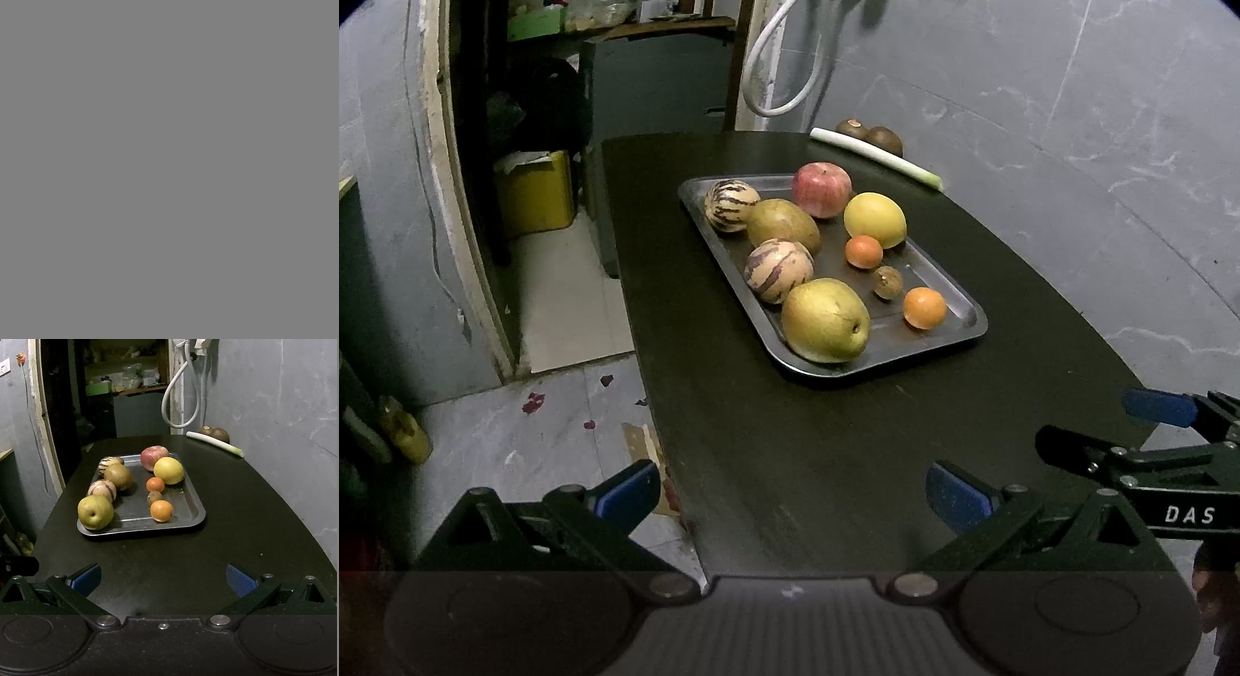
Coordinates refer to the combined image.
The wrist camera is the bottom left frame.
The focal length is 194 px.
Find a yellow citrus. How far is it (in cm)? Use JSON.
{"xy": [169, 471], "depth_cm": 36.8}
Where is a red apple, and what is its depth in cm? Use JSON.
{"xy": [154, 456], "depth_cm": 41.2}
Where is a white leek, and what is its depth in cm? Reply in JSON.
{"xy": [215, 442], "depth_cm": 58.4}
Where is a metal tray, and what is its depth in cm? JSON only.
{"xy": [195, 518], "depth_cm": 30.8}
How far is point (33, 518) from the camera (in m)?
1.12
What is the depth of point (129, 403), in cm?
111.9
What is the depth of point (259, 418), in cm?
39.5
